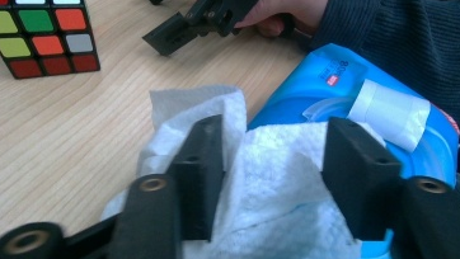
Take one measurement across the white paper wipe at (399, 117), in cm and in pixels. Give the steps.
Actual size ≈ 3.9 cm
Endpoints: (358, 96), (423, 129)
Size in pixels = sqrt((423 - 358)^2 + (129 - 96)^2) = 73 px
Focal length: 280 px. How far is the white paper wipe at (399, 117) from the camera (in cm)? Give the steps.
Depth = focal length * actual size / size in pixels = 280 * 3.9 / 73 = 15.0 cm
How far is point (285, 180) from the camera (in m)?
0.104
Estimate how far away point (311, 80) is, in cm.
17.4
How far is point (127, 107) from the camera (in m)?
0.206
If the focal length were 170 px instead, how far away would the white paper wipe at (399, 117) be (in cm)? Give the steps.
Depth = focal length * actual size / size in pixels = 170 * 3.9 / 73 = 9.1 cm
